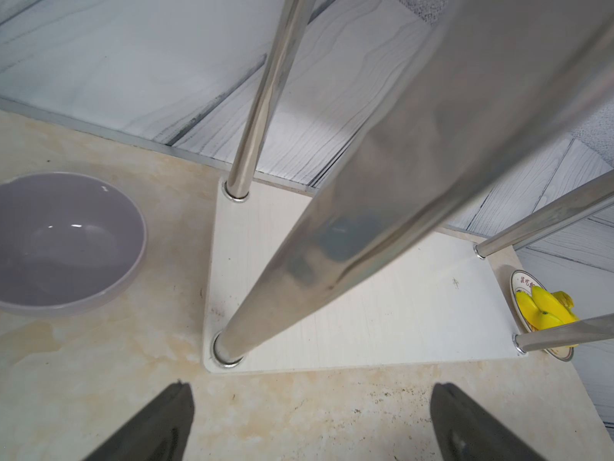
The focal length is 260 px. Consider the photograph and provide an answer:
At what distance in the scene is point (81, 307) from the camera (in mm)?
183

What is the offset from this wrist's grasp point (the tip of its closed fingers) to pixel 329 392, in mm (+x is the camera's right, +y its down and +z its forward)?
(27, 121, 200)

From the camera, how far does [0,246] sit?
0.194 m

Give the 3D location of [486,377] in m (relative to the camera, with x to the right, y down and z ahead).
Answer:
(0.303, 0.233, 0.427)

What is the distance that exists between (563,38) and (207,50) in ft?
1.099

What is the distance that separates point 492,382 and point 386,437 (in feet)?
0.840

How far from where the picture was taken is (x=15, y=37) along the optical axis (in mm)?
260

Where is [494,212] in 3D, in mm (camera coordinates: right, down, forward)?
(459, -40, 640)

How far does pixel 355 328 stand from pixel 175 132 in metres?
0.333

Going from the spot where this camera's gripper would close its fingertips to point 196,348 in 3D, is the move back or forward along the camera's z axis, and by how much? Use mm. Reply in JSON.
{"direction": "forward", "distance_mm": 159}

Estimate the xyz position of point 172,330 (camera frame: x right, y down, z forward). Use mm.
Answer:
(-133, 93, 249)

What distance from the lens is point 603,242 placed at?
609 millimetres

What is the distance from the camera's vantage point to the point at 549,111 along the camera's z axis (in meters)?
0.039

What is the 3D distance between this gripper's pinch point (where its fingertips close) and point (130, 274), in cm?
17.9

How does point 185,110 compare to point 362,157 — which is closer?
point 362,157

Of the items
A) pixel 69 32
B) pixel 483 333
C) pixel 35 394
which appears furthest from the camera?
pixel 483 333

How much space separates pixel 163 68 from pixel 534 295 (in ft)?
2.396

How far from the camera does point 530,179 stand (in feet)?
1.829

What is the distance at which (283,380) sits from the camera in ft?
0.902

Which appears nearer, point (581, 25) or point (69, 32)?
point (581, 25)

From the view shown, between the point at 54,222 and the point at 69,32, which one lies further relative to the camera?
the point at 69,32

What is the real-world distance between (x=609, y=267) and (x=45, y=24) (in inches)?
40.91

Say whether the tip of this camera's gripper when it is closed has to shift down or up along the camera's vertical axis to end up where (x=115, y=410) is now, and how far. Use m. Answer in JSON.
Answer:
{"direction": "down", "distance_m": 0.083}

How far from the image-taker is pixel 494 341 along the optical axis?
0.378 metres

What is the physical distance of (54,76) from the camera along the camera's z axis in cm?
29.0

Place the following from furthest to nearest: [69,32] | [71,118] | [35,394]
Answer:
[71,118] > [69,32] > [35,394]

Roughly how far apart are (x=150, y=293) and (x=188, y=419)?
202 millimetres
